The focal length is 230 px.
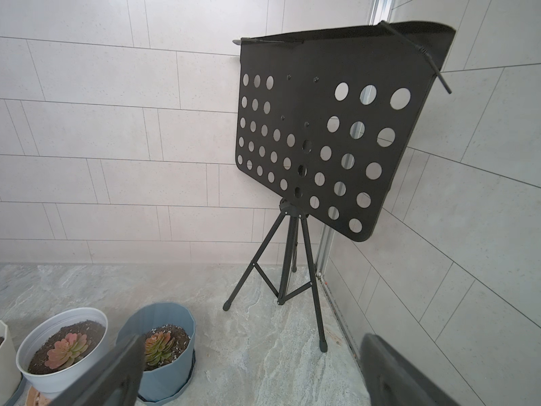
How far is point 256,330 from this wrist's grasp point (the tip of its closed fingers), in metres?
0.527

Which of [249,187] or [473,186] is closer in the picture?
[473,186]

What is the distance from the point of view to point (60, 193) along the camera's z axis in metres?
0.614

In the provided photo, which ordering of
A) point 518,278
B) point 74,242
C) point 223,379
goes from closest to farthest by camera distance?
point 518,278
point 223,379
point 74,242

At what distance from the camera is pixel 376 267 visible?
0.558 metres

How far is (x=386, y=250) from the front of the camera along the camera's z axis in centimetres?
53.1

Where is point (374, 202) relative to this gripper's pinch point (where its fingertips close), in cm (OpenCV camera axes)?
(15.8, -5.4, 25.6)

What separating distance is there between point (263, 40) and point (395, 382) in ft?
1.668

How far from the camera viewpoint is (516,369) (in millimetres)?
302

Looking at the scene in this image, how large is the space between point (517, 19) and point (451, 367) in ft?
1.527

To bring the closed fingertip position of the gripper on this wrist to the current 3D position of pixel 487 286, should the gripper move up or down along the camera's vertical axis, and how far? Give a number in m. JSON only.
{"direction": "down", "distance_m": 0.054}

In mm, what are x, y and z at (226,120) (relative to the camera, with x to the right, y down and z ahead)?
(-123, -207, 619)

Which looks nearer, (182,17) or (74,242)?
(182,17)

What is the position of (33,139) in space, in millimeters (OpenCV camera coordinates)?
(-628, -157, 556)

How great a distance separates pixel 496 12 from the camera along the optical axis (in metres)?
0.354

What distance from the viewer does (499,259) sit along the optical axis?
328 mm

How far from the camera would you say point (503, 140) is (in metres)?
0.336

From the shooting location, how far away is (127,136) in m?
0.593

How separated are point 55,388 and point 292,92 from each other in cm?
63.2

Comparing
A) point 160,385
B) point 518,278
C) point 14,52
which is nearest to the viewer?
point 518,278

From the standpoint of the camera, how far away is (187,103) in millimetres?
589

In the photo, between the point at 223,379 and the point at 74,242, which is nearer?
the point at 223,379

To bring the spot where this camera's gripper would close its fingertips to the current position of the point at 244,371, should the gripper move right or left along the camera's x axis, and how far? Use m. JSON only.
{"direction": "left", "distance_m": 0.048}

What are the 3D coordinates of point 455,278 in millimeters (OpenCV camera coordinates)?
(292, 114, 383)

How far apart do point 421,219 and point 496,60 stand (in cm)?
23.6

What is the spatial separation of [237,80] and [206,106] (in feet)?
0.334

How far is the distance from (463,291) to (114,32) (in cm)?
83.2
